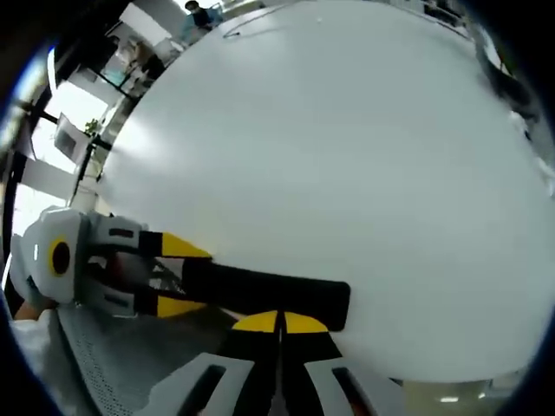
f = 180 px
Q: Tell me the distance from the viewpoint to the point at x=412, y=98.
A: Its depth is about 13.1 cm.
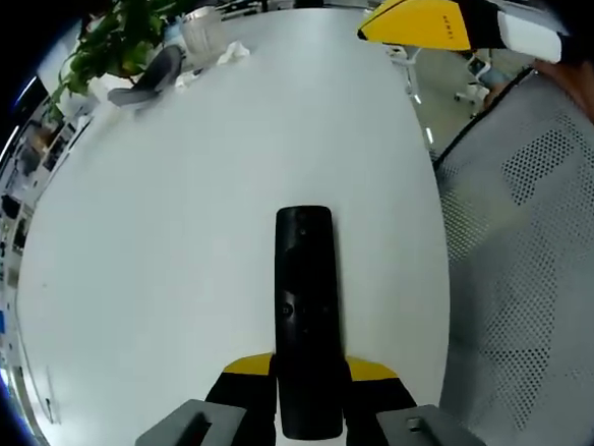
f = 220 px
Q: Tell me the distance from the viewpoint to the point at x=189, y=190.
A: Its depth is about 18.3 cm.
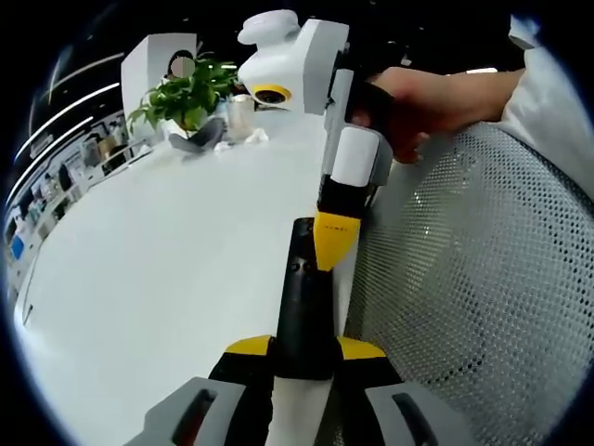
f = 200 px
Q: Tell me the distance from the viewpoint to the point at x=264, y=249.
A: Its depth is about 19.4 cm.
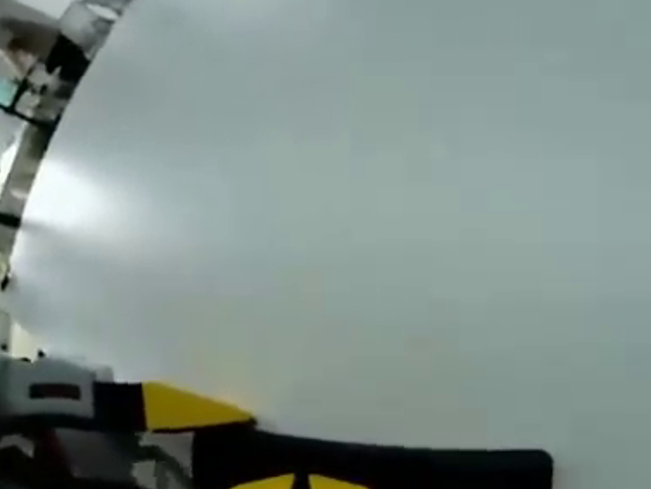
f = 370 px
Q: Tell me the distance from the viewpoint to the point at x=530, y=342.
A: Its depth is about 11.1 cm.
